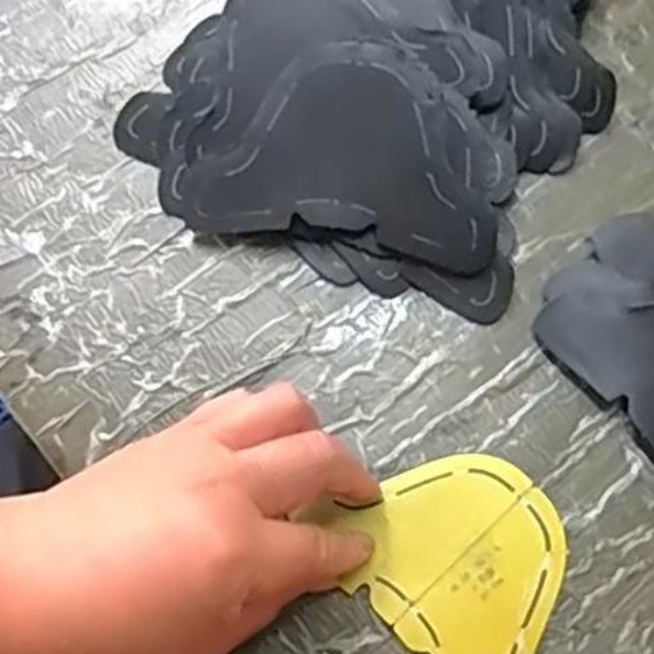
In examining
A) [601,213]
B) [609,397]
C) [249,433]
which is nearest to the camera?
[249,433]

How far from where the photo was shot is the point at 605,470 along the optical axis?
34.4cm

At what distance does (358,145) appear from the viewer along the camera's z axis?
14.49 inches

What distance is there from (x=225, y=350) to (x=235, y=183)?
0.07 metres

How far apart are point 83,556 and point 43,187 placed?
195mm

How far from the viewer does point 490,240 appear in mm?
362

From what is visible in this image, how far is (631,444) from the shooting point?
0.35 metres

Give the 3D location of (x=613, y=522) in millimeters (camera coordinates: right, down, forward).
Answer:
(117, 80, 337)

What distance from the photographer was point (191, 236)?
391 mm

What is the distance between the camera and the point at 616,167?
39.0 cm

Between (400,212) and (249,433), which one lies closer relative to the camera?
(249,433)

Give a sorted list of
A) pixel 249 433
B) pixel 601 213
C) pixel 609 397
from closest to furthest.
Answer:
1. pixel 249 433
2. pixel 609 397
3. pixel 601 213

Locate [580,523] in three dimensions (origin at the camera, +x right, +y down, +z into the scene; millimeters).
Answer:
(104, 80, 337)

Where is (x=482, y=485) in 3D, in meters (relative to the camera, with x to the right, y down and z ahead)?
(0.064, 0.065, 0.342)

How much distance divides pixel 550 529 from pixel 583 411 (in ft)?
0.17

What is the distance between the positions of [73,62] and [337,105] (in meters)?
0.14

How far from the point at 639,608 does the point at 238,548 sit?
166mm

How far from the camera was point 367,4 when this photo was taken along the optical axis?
38.1 cm

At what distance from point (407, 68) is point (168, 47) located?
0.429 ft

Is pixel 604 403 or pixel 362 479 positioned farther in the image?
pixel 604 403

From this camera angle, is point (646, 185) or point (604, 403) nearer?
point (604, 403)

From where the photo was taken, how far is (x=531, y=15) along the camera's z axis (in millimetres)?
390

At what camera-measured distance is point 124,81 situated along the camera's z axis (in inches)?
16.49
